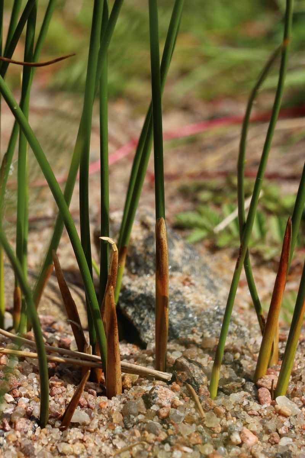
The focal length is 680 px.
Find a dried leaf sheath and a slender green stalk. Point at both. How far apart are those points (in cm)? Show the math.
Dried leaf sheath: pixel (274, 306), depth ≈ 18.3 cm
Slender green stalk: pixel (242, 186), depth ≈ 18.5 cm
Gap in the image plane ≈ 3.3 cm
Depth gap = 18.5 - 18.3 = 0.2 cm
Total distance = √(gap in the image plane² + depth gap²) = √(3.3² + 0.2²) = 3.3 cm
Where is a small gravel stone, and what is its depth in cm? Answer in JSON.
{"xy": [189, 373], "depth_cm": 19.0}
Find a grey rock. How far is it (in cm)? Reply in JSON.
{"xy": [184, 287], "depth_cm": 23.1}
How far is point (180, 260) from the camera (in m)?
0.243
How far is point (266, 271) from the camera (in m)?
0.288
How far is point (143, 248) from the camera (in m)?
0.242
